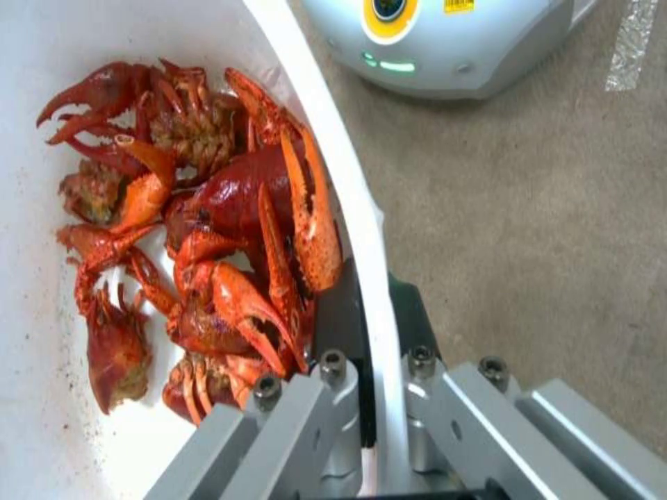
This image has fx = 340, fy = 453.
The point at column 398, row 79 lies at roughly 59 centimetres from the camera.
From the lens, the point at column 429, row 148 is about 73 centimetres away.
The range from the camera to the point at column 583, row 109 is 61 centimetres.
When the point at column 567, row 339 and the point at column 58, row 26 are compared by camera distance, the farther is the point at column 567, row 339.
From the lens, the point at column 620, row 171 is about 59 centimetres away.
A string stretched from the point at column 429, row 148 to the point at column 583, row 109 would measure 28 centimetres.
